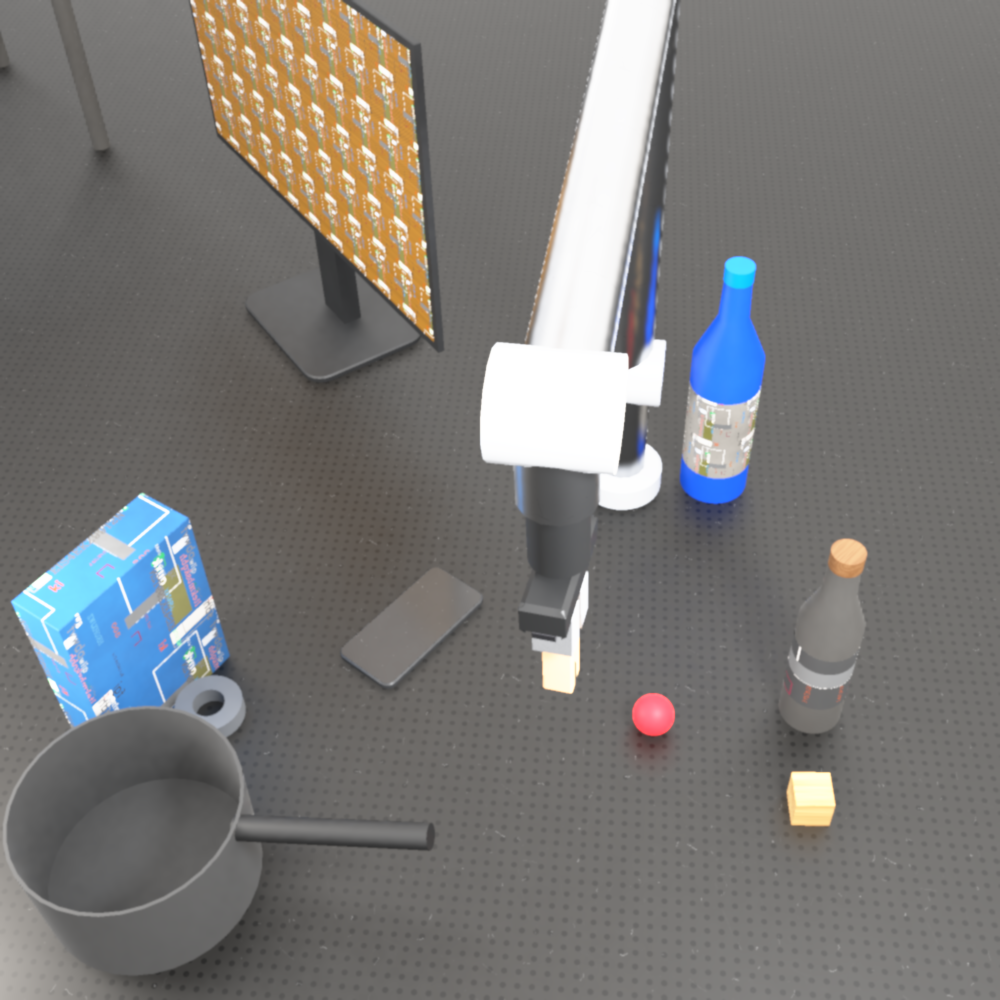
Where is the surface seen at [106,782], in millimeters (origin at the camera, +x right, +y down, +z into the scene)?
(-368, 264, 1183)

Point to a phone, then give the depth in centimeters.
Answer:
[411, 627], 132.5 centimeters

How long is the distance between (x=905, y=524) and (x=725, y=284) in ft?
1.197

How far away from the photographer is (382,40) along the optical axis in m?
1.216

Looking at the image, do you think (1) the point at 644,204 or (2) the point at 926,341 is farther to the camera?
(2) the point at 926,341

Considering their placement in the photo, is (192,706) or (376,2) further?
(376,2)

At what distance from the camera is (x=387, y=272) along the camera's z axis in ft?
4.770

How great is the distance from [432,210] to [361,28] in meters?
0.187

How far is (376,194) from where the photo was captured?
4.546ft

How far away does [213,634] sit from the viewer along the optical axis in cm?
127.4

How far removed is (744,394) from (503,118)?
0.931 m

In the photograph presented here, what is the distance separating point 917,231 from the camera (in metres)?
1.814

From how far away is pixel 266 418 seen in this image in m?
1.573

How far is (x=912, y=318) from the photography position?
5.495 feet

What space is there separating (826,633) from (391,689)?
0.435 meters

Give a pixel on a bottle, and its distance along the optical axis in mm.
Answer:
(825, 644), 1132 mm

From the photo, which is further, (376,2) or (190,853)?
(376,2)

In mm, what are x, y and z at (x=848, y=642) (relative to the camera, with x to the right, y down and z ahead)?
(311, 127, 1130)

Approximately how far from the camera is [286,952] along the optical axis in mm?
1090
